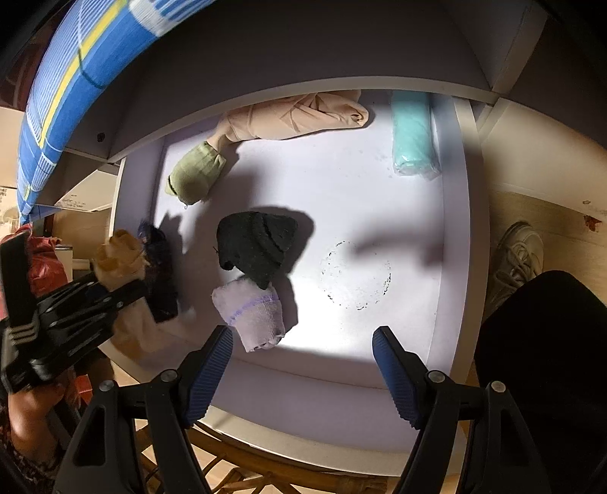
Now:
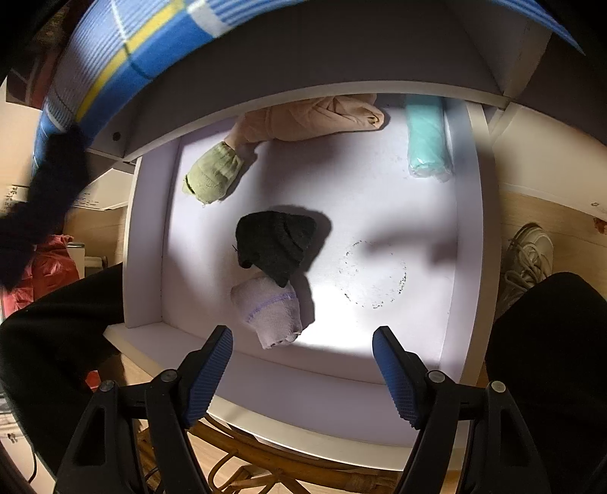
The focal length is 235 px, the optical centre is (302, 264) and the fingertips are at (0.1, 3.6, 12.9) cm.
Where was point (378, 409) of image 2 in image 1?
[366, 413]
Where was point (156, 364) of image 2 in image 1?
[140, 368]
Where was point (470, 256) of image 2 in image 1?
[457, 256]
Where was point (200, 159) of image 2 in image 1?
[182, 160]
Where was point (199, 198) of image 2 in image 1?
[181, 199]
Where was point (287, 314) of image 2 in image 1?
[269, 317]
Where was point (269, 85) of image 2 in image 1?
[251, 83]
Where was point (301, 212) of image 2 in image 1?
[282, 213]
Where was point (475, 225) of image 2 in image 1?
[462, 224]
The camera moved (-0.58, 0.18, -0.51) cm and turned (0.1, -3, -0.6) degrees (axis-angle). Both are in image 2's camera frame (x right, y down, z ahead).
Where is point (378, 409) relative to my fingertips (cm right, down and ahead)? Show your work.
Match in image 1: (366, 413)
Lens distortion: too large to triangulate
Depth by eye: about 17.9 cm
Right of the camera: about 7.1 cm
Down from the camera: about 13.4 cm
From the fingertips = (right, down, depth) - fingertips = (7.1, 13.4, 17.9) - (0.1, 3.6, 12.9) = (7.0, 9.8, 5.0) cm
Between the fingers? no
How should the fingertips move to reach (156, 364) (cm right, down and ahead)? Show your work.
Match in image 1: (140, 368)
Lens distortion: too large to triangulate
Depth by eye: about 21.6 cm
Right of the camera: about -17.0 cm
Down from the camera: about 11.8 cm
From the fingertips = (right, down, depth) - fingertips = (-17.0, 11.8, 21.6) - (0.1, 3.6, 12.9) = (-17.1, 8.2, 8.7) cm
Between the fingers? no
